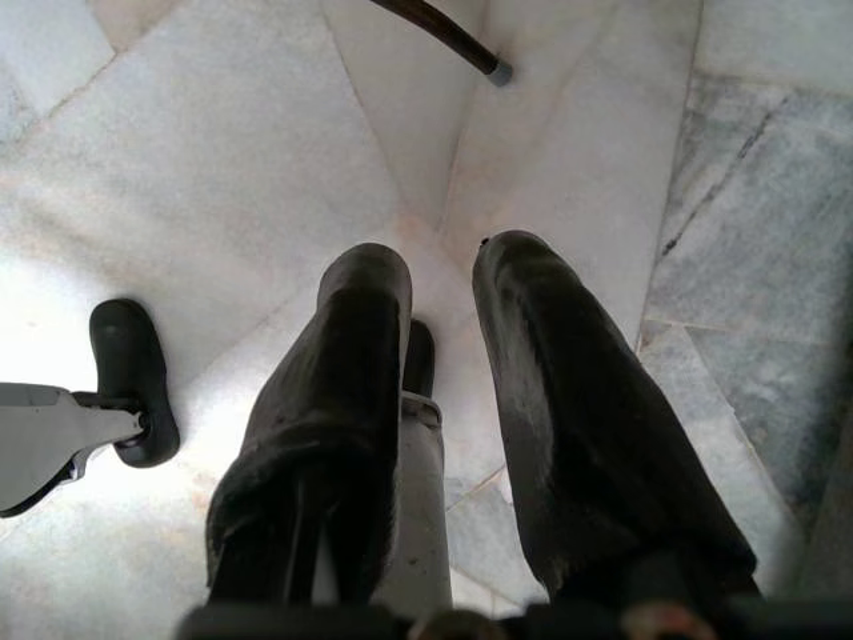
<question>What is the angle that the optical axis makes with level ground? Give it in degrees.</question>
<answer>83</answer>
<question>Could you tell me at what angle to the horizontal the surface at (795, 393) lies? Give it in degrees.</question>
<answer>0</answer>
